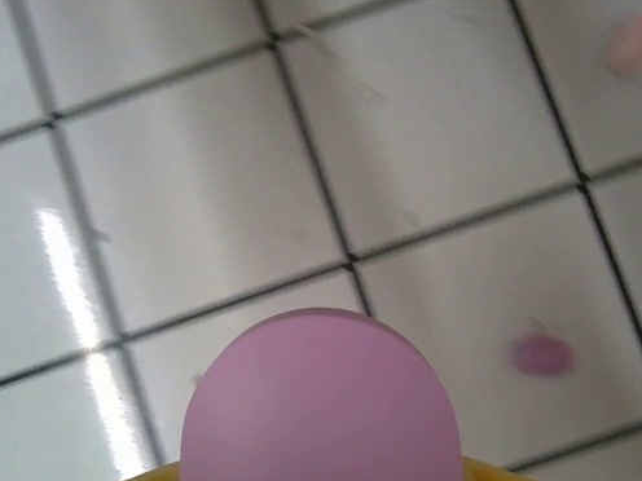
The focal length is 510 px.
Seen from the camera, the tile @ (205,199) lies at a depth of 21 centimetres.
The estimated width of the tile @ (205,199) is 9 centimetres.
